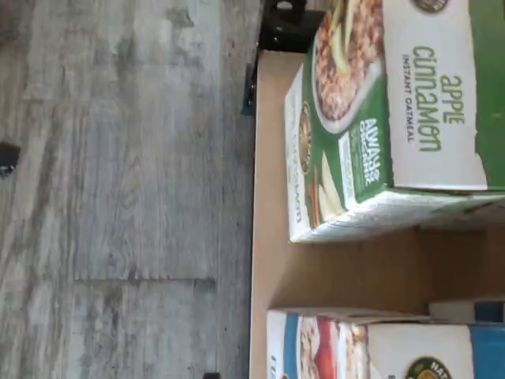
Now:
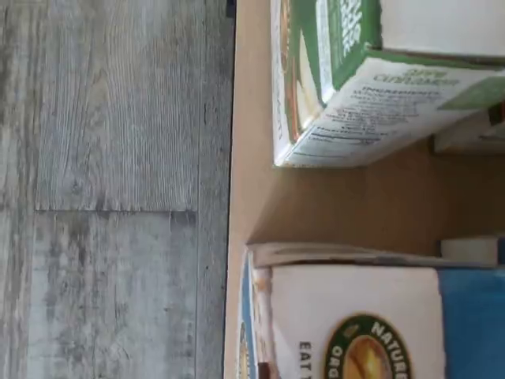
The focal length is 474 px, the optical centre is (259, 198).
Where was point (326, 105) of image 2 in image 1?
[348, 210]
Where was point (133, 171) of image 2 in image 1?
[161, 244]
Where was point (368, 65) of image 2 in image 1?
[384, 194]
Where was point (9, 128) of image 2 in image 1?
[53, 208]
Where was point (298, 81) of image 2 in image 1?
[320, 186]
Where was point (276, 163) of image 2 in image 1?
[292, 240]
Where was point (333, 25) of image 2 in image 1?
[355, 162]
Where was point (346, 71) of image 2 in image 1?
[367, 194]
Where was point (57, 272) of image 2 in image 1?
[93, 336]
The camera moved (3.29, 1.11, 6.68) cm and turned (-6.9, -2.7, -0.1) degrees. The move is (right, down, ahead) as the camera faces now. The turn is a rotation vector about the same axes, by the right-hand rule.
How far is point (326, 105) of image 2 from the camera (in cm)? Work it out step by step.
Match in image 1: (348, 210)
Lens distortion: small
Without the rotation = (348, 210) rotated by (6.9, 2.7, 0.1) degrees = (372, 153)
Disparity in y = 153 - 105 = 48 px
Pixels from centre = 153 - 198 = -45 px
Depth = (focal length × move down - pixels from centre × move ahead) / disparity = (474 × 1.11 - (-45) × 6.68) / 48 = (526.14 - (-300.6)) / 48 = 826.74 / 48 = 17.2 cm
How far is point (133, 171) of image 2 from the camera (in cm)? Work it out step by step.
Match in image 1: (161, 244)
Lens distortion: small
Without the rotation = (161, 244) rotated by (6.9, 2.7, 0.1) degrees = (184, 186)
Disparity in x = 184 - 133 = 51 px
Pixels from centre = 184 - 259 = -75 px
Depth = (focal length × move right - pixels from centre × move ahead) / disparity = (474 × 3.29 - (-75) × 6.68) / 51 = (1559.46 - (-501)) / 51 = 2060.46 / 51 = 40.4 cm
